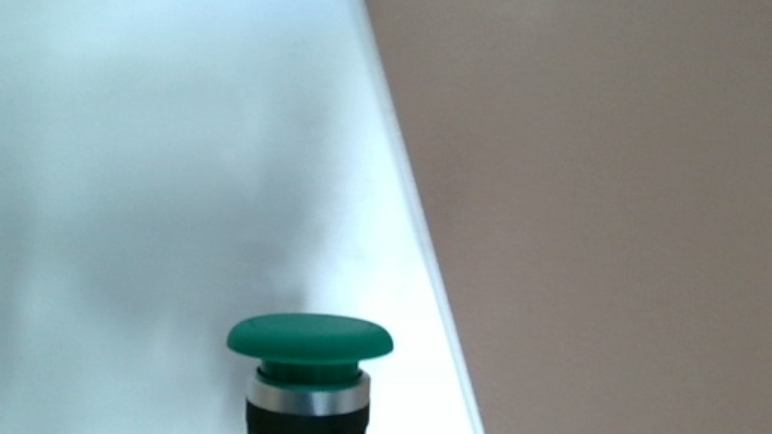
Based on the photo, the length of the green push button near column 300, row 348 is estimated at 0.036 m.
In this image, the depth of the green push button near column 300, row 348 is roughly 0.128 m.
